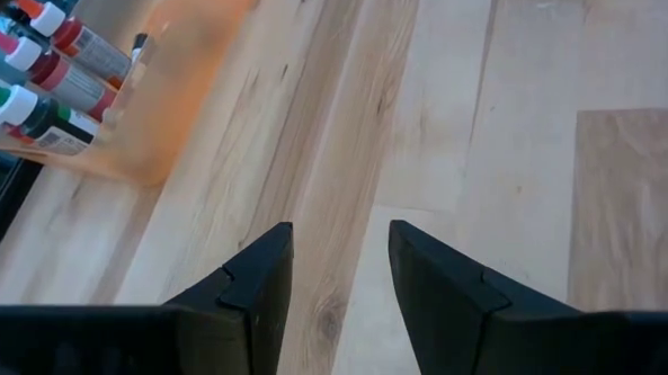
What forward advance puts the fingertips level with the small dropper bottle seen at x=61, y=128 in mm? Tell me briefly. About 175 mm.
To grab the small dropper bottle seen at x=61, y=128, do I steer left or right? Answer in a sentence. I'd say left.
